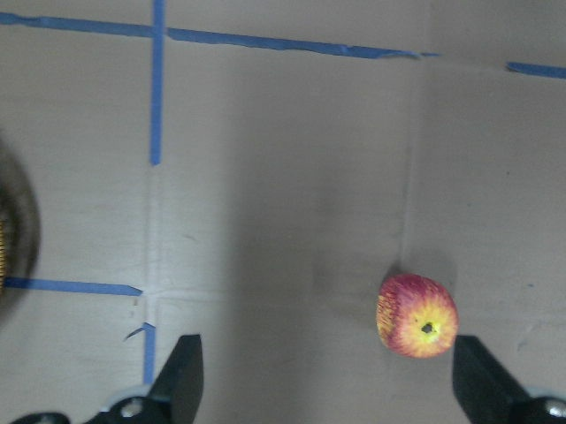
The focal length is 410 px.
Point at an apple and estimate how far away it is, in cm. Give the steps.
Location: (417, 314)
Edges: (417, 275), (417, 357)
Apparent span = 357 - 275 = 82 px
True span ≈ 7.2 cm
Distance from the camera = focal length * true span / apparent span = 410 * 7.2 / 82 = 36.0 cm
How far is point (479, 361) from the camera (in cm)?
12.6
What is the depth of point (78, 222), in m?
0.378
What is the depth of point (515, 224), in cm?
40.4
